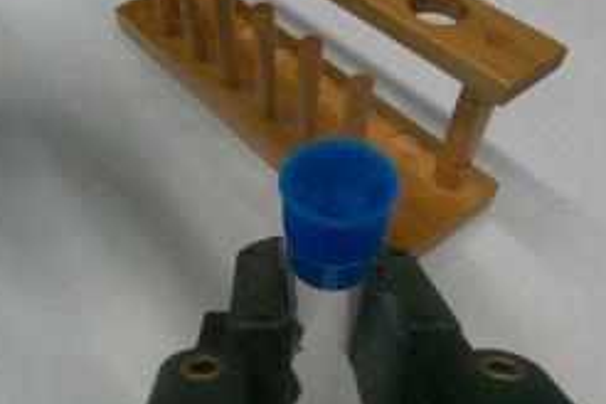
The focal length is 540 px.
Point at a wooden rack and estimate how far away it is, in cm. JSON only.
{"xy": [498, 60], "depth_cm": 18.4}
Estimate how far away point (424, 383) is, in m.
0.074
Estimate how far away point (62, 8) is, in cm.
35.8
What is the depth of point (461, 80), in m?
0.190
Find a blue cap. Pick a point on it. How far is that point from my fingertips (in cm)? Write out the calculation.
Where the fingertips would meet: pixel (309, 286), depth ≈ 11.2 cm
Blue cap: pixel (338, 178), depth ≈ 6.9 cm
Ahead = object depth - fingertip depth = 6.9 - 11.2 = -4.3 cm
Right of the fingertips ≈ 0.0 cm
Down from the fingertips ≈ -1.6 cm
Straight-line distance = √(ahead² + right² + down²) = √((-4.3)² + 0.0² + (-1.6)²) = 4.6 cm
